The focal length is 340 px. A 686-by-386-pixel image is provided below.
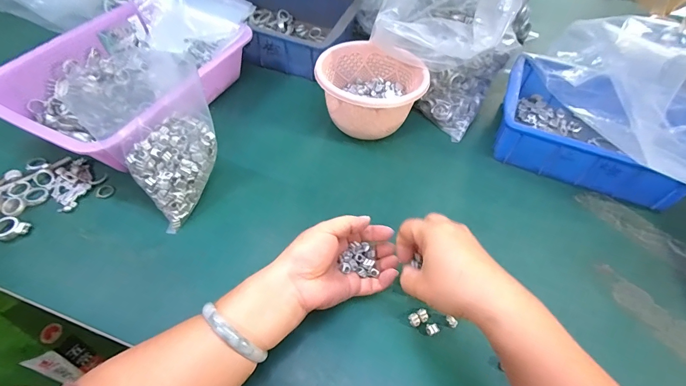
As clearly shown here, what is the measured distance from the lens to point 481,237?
406mm

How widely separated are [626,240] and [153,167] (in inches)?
22.05

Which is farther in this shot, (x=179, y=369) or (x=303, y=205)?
(x=303, y=205)

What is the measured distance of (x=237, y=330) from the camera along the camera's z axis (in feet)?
0.89

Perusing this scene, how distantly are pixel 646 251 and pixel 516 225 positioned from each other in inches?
6.04

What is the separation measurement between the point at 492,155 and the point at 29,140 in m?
0.62

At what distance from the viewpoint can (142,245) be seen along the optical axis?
381 millimetres

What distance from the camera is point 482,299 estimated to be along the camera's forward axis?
0.796ft

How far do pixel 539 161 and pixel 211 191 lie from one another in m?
0.43

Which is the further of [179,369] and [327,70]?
[327,70]

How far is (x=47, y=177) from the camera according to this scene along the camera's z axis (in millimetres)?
427

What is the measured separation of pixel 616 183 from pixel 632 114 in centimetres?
9.3

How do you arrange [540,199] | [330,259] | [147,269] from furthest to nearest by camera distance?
[540,199] > [147,269] > [330,259]

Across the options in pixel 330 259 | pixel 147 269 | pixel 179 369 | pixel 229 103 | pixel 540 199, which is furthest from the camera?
pixel 229 103

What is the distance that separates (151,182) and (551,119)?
0.56 metres

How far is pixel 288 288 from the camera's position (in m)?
0.29

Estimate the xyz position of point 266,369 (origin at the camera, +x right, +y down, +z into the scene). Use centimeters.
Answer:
(-7.0, 16.1, 31.3)

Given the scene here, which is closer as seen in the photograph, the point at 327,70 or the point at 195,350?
the point at 195,350

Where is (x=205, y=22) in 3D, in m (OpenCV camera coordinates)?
(-0.215, -0.266, 0.538)

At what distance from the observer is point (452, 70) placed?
1.601 ft

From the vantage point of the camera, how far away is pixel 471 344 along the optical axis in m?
0.34

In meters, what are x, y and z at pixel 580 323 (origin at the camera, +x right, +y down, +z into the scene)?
(0.246, 0.135, 0.356)

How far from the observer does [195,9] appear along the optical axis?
54.0cm
